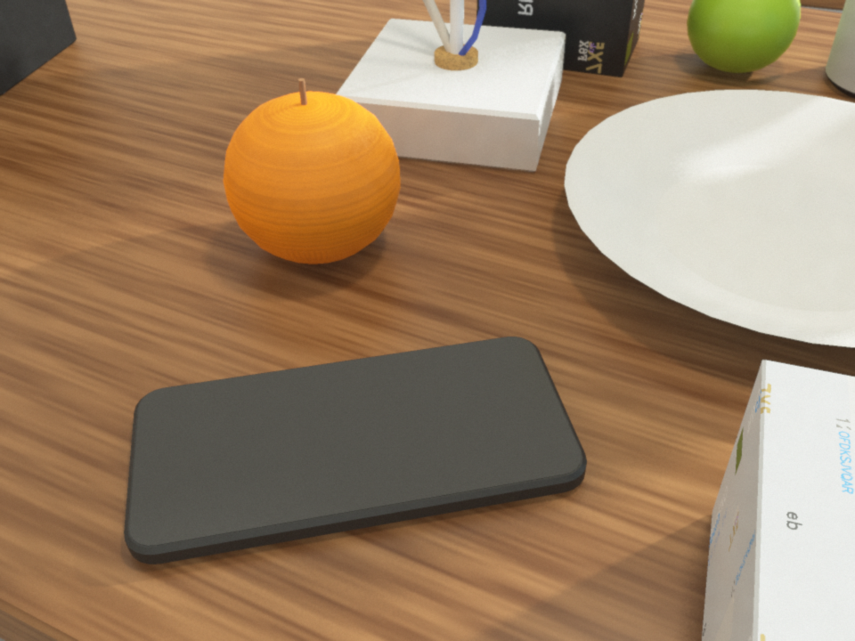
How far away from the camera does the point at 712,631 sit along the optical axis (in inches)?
8.50

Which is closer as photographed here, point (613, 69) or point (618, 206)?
point (618, 206)

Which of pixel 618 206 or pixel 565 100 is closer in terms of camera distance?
pixel 618 206

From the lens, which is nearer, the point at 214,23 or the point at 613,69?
the point at 613,69

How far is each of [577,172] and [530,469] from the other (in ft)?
0.530

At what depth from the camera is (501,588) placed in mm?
247

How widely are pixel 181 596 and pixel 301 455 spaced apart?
5.6 cm

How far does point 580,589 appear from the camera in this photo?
9.69 inches

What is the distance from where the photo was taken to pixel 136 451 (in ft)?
0.912

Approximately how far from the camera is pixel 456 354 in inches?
12.23

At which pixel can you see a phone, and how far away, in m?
[345,448], 0.278 m

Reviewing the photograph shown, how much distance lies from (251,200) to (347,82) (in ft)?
0.423

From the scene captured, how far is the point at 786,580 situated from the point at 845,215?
0.259m

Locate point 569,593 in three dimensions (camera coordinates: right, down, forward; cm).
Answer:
(4.1, 7.9, 24.5)

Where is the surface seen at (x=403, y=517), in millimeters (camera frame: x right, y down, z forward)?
(-8, 61, 262)

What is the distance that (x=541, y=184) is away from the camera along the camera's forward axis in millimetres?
413

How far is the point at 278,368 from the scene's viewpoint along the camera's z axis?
1.046 feet

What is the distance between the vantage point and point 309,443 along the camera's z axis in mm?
279
